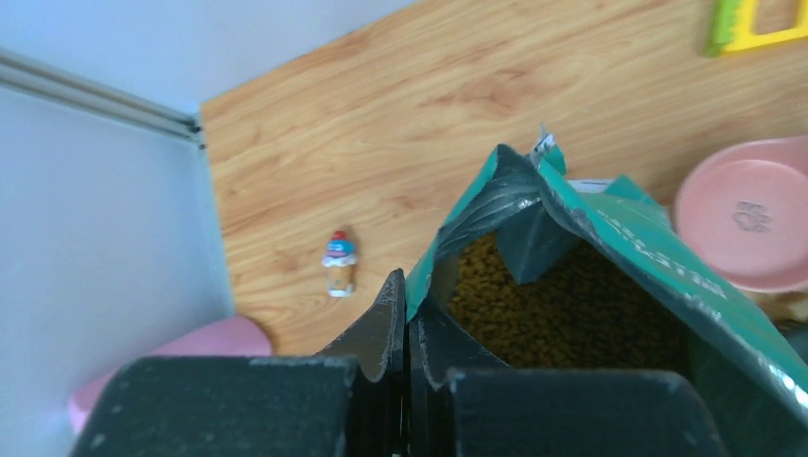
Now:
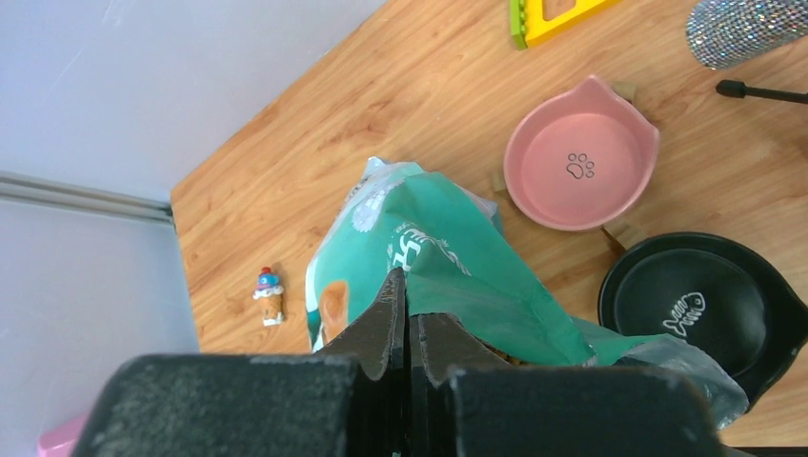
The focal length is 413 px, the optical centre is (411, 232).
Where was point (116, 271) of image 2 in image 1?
[136, 196]
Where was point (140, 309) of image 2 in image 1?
[163, 245]
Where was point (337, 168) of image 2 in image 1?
[443, 134]
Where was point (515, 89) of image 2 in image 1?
[689, 102]
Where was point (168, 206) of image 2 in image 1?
[192, 120]
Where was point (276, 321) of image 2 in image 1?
[346, 293]
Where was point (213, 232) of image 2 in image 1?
[261, 170]
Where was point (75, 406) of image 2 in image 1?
[103, 357]
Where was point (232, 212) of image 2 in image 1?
[289, 152]
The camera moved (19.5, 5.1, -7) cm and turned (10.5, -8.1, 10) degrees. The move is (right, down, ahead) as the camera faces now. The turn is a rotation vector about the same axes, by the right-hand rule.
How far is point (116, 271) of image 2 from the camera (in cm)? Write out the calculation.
In image 1: (136, 196)
Lens distortion: small
With the camera's turn undone = (136, 196) rotated by (-10.5, 8.1, -10) degrees = (215, 312)
Disparity in x = 215 - 116 = 99 px
Pixels from centre = 215 - 411 = -196 px
Depth = (focal length * move right - pixels from centre * move ahead) / disparity = (413 * 19.5 - (-196) * (-7)) / 99 = (8053.5 - 1372) / 99 = 6681.5 / 99 = 67.5 cm
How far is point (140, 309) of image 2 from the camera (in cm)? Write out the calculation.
In image 1: (163, 245)
Lens distortion: small
With the camera's turn undone = (163, 245) rotated by (-10.5, 8.1, -10) degrees = (242, 355)
Disparity in x = 242 - 140 = 102 px
Pixels from centre = 242 - 411 = -169 px
Depth = (focal length * move right - pixels from centre * move ahead) / disparity = (413 * 19.5 - (-169) * (-7)) / 102 = (8053.5 - 1183) / 102 = 6870.5 / 102 = 67.4 cm
